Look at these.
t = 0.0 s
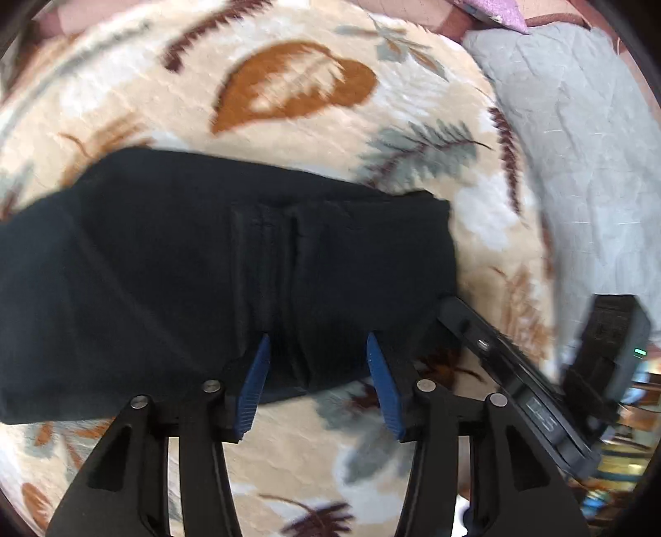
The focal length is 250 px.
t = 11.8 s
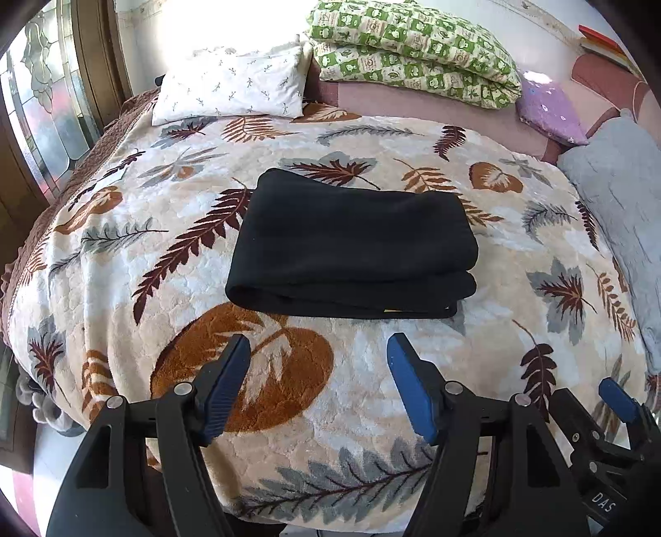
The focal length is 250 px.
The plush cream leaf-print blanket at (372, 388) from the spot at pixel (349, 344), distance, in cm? 4.0
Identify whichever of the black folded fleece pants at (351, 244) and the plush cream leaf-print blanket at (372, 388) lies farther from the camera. black folded fleece pants
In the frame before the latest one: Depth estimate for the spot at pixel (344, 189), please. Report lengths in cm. 14.2
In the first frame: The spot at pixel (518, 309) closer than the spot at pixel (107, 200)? no
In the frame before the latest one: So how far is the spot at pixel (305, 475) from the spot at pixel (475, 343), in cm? 13.8
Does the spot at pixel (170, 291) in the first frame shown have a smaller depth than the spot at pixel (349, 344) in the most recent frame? yes
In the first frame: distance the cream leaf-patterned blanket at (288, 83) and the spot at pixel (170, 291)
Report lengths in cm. 17.6
